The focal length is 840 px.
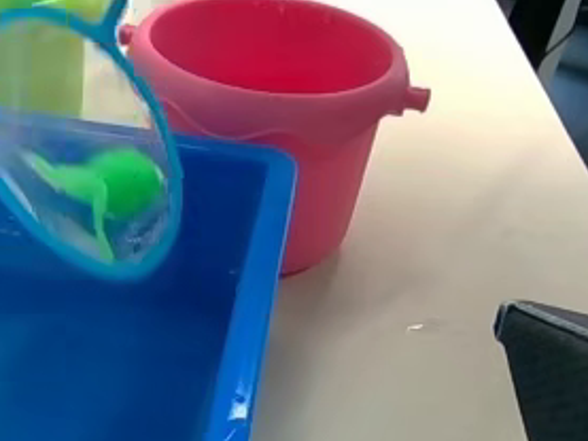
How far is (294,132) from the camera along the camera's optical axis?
11.67 inches

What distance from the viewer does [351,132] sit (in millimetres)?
306

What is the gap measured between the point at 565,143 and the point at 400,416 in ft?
0.84

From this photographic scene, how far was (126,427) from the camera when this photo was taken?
253mm

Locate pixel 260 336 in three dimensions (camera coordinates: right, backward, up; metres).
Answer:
(-0.009, -0.198, -0.027)

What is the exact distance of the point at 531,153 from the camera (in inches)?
18.80

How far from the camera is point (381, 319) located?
0.34 meters

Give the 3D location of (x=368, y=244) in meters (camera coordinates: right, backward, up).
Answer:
(0.032, -0.381, -0.011)

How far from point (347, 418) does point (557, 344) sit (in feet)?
0.66

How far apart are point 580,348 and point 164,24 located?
0.29 metres

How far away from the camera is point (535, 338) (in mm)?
96

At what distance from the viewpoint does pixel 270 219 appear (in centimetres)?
24.3

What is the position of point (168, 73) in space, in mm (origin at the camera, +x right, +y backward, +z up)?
(-46, -301, 53)

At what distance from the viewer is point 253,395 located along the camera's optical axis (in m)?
0.18

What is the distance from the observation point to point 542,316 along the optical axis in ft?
0.31
